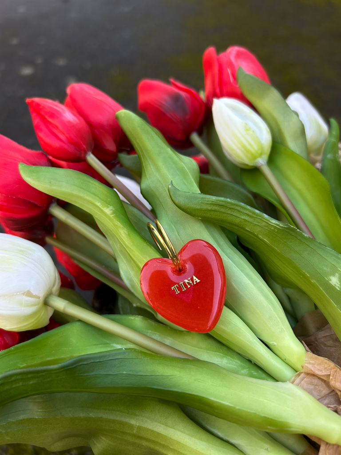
<question>How long is the green leaf at (x=190, y=229), as best you can tell? Report lengths in centimeters. Round it.</question>
<answer>The real-world length of the green leaf at (x=190, y=229) comes to approximately 16 cm.</answer>
<question>How far does the green leaf at (x=190, y=229) lie from the point of view of this shot? Report lengths in centimeters. Round it.</question>
<answer>From the look of it, the green leaf at (x=190, y=229) is 32 cm from the camera.</answer>
<question>How wide does the red heart pendant measure? Report lengths in centimeters. Round it.</question>
<answer>The breadth of the red heart pendant is about 4 cm.</answer>
<question>Let me know the length of the tulip bud at (x=99, y=119). Report lengths in centimeters. Round it.</question>
<answer>The longest side of the tulip bud at (x=99, y=119) is approximately 5 cm.</answer>
